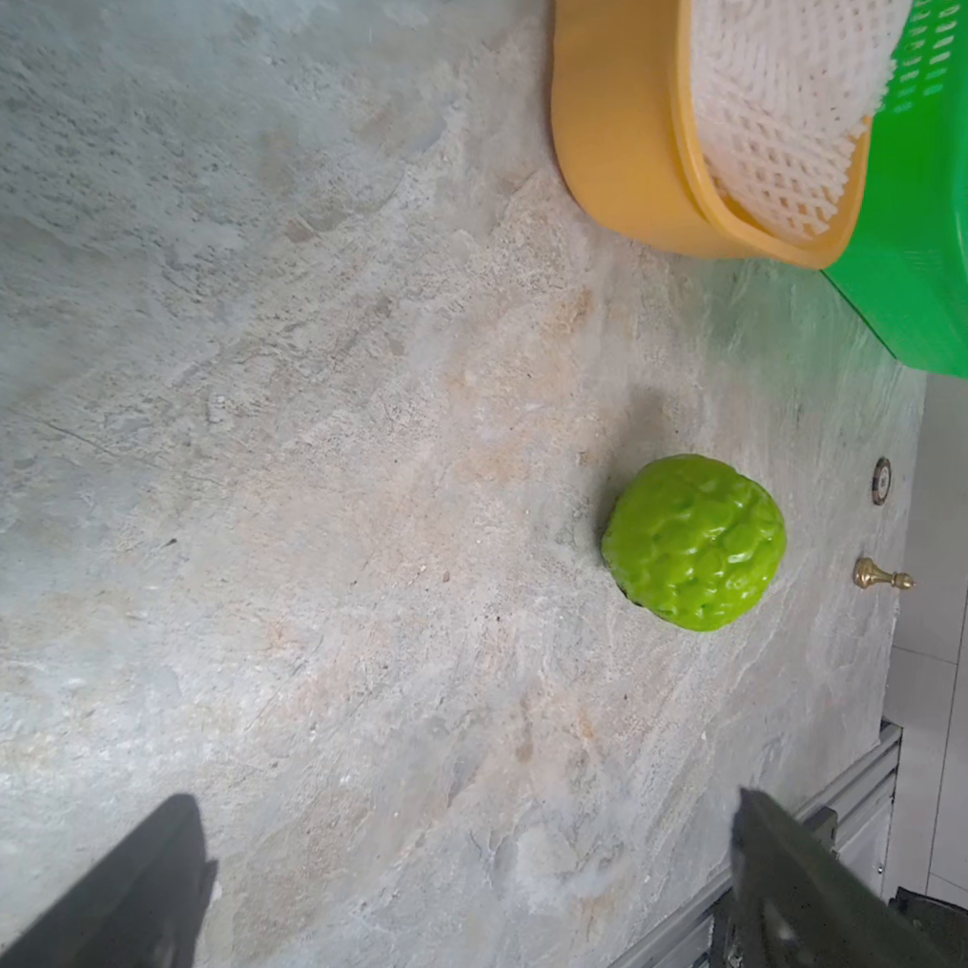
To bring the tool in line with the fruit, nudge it right.
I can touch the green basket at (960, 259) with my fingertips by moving 23.5cm right, 2.5cm up and 25.0cm forward.
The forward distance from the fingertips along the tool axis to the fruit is 15.0cm.
